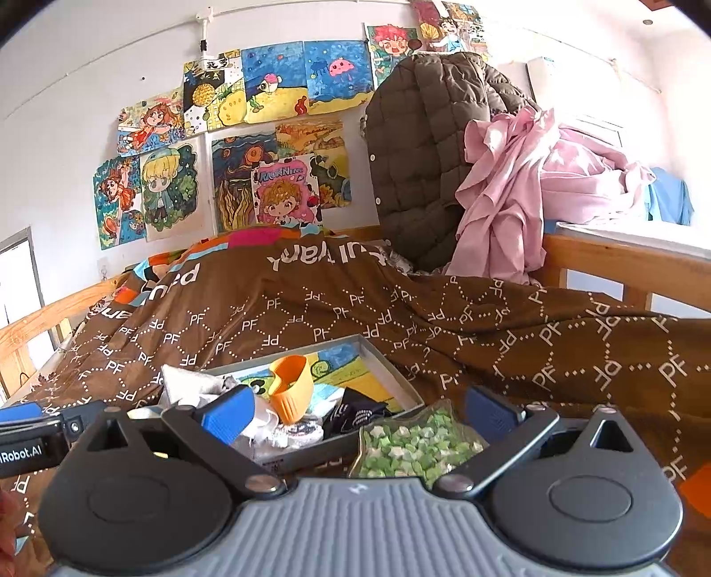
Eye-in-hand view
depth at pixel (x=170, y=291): 28.2 inches
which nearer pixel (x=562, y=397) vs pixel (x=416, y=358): pixel (x=562, y=397)
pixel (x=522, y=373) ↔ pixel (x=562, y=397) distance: 2.7 inches
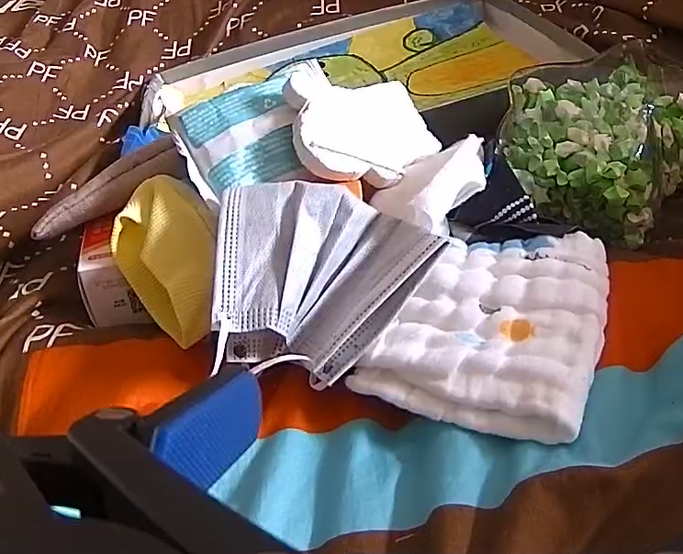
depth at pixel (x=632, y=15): 21.3 inches
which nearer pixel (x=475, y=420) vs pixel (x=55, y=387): pixel (x=475, y=420)
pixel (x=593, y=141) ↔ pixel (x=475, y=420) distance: 7.5 inches
